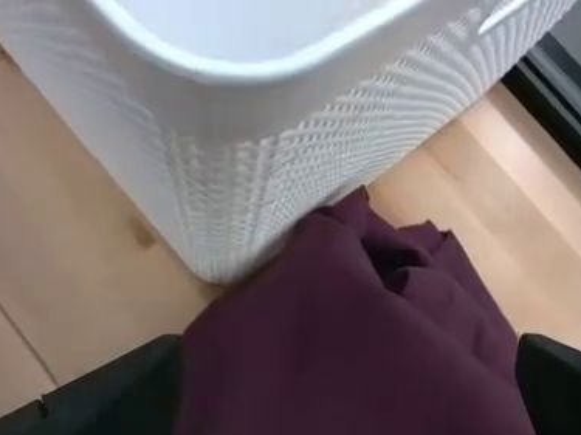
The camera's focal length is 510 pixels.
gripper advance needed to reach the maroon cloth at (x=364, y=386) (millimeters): 84
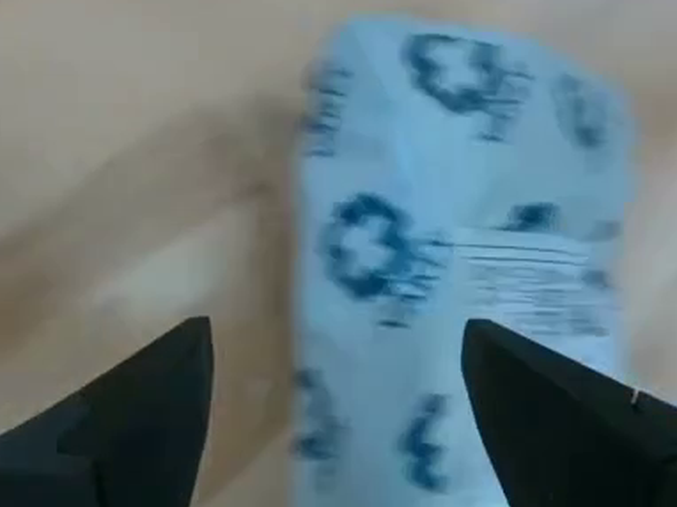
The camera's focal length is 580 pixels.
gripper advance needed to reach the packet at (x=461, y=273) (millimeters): 34
